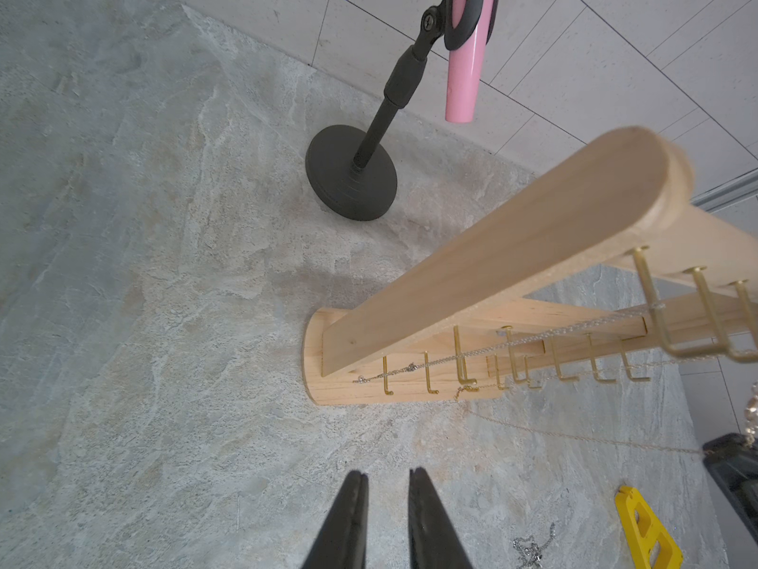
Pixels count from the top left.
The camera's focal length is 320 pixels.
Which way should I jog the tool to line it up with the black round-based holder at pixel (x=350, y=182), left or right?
Left.
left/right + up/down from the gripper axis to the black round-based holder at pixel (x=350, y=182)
0.043 m to the left and 0.035 m up.
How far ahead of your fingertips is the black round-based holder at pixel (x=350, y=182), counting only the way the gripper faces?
0.313 m.
